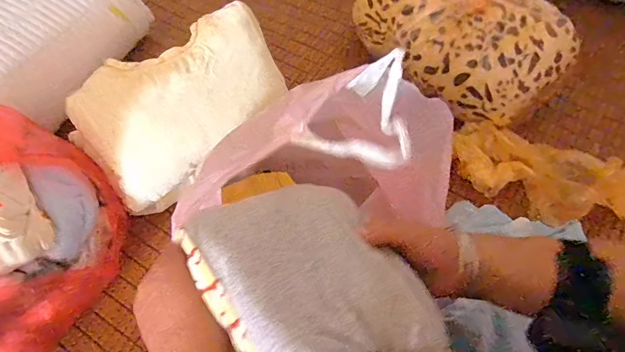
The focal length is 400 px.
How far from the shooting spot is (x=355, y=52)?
80.0cm

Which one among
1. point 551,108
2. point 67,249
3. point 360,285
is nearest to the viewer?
point 360,285

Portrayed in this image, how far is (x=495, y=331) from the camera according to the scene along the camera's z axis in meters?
0.364

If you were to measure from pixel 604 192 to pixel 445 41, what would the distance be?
1.061 feet

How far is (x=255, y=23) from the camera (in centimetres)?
60.4

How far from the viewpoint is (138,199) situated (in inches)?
21.31

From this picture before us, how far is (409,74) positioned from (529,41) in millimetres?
178

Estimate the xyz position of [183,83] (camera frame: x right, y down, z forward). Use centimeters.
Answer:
(-17.6, -12.4, 54.1)

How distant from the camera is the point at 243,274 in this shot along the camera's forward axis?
26.8cm

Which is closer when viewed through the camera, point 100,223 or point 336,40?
point 100,223

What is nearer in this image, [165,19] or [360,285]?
[360,285]

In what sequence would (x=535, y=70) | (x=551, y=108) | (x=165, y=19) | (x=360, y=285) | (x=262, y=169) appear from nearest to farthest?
1. (x=360, y=285)
2. (x=262, y=169)
3. (x=535, y=70)
4. (x=551, y=108)
5. (x=165, y=19)

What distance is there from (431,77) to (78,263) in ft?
1.984

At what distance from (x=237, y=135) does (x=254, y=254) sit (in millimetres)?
160

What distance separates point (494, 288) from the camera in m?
0.381

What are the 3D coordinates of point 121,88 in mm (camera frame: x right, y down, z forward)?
(-254, -114, 521)

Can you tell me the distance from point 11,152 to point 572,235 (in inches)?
29.18

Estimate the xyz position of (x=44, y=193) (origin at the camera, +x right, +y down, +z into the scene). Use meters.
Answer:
(-0.327, 0.021, 0.466)

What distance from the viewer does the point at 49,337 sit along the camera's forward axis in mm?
465

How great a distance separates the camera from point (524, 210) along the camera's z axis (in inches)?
26.13

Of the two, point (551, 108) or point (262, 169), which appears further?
point (551, 108)

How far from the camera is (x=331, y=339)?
25.3 cm

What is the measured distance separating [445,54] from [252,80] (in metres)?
0.308
